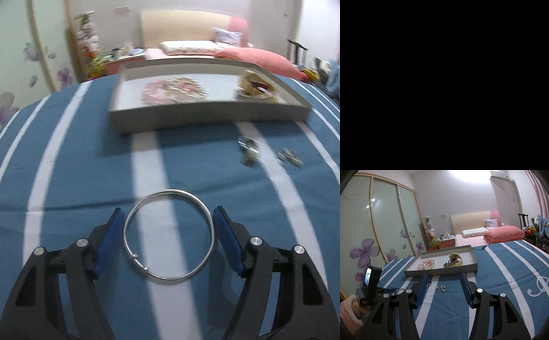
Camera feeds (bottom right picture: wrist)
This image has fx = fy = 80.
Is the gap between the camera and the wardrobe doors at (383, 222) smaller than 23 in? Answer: No
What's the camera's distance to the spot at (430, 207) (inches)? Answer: 81.4 in
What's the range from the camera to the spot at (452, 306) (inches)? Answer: 6.9 in
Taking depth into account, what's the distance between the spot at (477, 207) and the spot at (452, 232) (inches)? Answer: 42.1 in
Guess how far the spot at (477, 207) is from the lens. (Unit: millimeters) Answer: 1870 mm
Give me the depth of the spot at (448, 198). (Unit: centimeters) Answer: 189.2 cm
